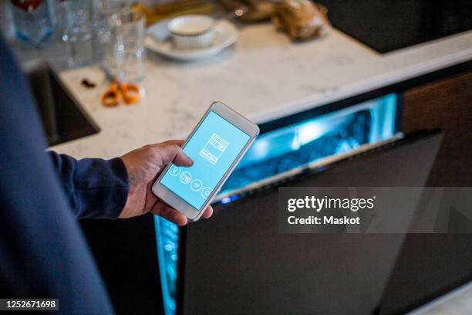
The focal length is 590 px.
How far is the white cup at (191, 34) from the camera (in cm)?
137.8
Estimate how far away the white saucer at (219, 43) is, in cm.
139.6
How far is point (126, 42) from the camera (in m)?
1.306
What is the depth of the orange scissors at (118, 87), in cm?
123.6
